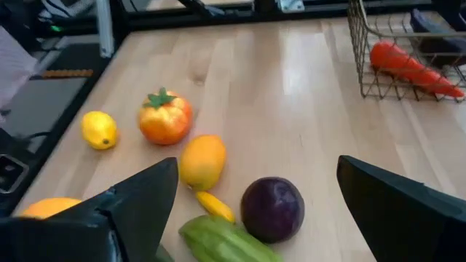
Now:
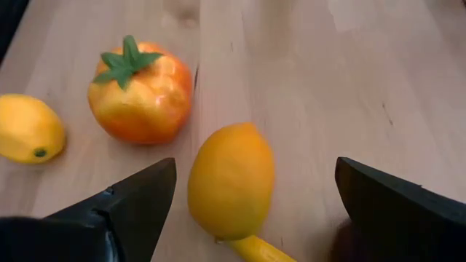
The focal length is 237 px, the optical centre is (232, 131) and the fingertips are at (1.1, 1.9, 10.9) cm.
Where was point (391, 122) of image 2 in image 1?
[302, 145]
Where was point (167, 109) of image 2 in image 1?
[176, 124]
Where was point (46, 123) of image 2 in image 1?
[111, 127]
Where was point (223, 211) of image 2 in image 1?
[192, 173]
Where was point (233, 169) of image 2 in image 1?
[200, 155]
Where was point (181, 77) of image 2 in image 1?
[186, 109]
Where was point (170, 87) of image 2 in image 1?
[179, 113]
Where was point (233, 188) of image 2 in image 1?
[198, 163]
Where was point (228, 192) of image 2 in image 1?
[196, 165]
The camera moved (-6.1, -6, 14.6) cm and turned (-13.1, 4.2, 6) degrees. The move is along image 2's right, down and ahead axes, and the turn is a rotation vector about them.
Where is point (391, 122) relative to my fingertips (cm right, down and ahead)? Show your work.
Same point in image 1: (302, 145)
Lens distortion: small
Without the rotation = (302, 145) rotated by (13.1, -4.2, -6) degrees = (283, 84)
Shift in x = 283 - 391 = -108 px
Pixels from centre = 283 - 232 = 51 px
Depth = (focal length × move right - pixels from centre × move ahead) / shift = (237 × (-6.1) - 51 × 14.6) / (-108) = (-1445.7 - 744.6) / (-108) = -2190.3 / (-108) = 20.3 cm
Right of the camera = (x - centre x) × depth / focal length = (391 - 232) × 20.3 / 237 = 13.6 cm
Down from the camera = (y - centre y) × depth / focal length = (122 - 131) × 20.3 / 237 = -0.8 cm
Offset = (right, down, depth) - fingertips = (13.6, -0.8, 20.3) - (1.1, 1.9, 10.9) = (12.5, -2.7, 9.4) cm
Between the fingers? no
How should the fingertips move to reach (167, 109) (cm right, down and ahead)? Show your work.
Same point in image 1: (176, 124)
Lens distortion: small
Without the rotation = (176, 124) rotated by (13.1, -4.2, -6) degrees = (152, 75)
Shift in y = 75 - 109 = -34 px
Pixels from centre = 75 - 131 = -56 px
Depth = (focal length × move down - pixels from centre × move ahead) / shift = (237 × (-6) - (-56) × 14.6) / (-34) = (-1422 - (-817.6)) / (-34) = -604.4 / (-34) = 17.8 cm
Right of the camera = (x - centre x) × depth / focal length = (167 - 232) × 17.8 / 237 = -4.9 cm
Down from the camera = (y - centre y) × depth / focal length = (109 - 131) × 17.8 / 237 = -1.7 cm
Offset = (right, down, depth) - fingertips = (-4.9, -1.7, 17.8) - (1.1, 1.9, 10.9) = (-6.0, -3.6, 6.9) cm
Between the fingers? no
